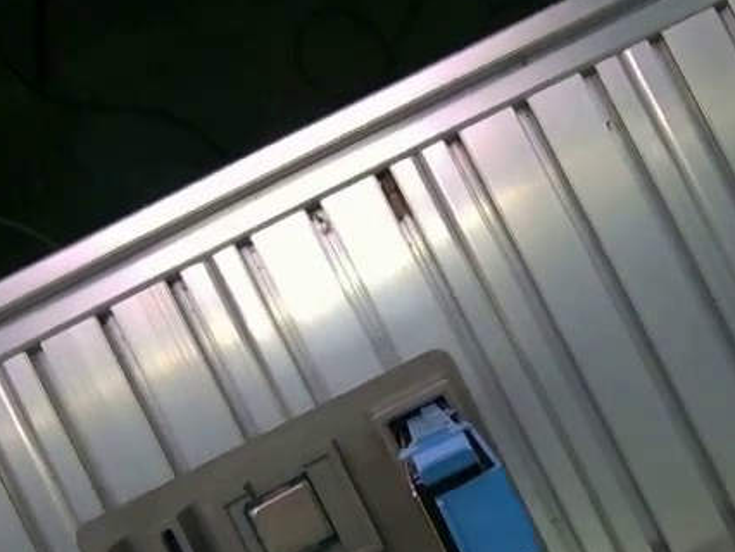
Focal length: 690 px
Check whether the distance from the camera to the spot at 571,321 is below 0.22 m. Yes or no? no
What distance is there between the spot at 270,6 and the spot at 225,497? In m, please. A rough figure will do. 1.09
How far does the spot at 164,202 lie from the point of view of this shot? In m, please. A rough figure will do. 0.36
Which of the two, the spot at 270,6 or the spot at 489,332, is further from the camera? spot at 270,6
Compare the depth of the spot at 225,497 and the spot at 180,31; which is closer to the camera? spot at 225,497
